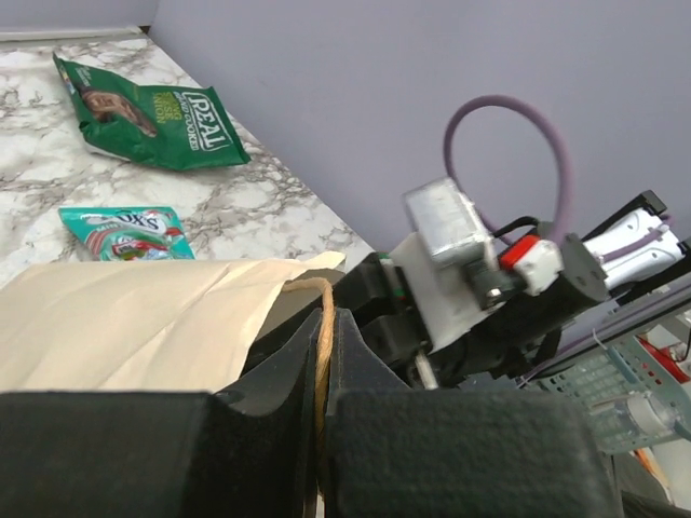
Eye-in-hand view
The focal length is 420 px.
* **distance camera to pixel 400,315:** 21 centimeters
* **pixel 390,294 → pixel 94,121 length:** 54 centimeters
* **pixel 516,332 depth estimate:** 25 centimeters
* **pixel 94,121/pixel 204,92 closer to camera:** pixel 94,121
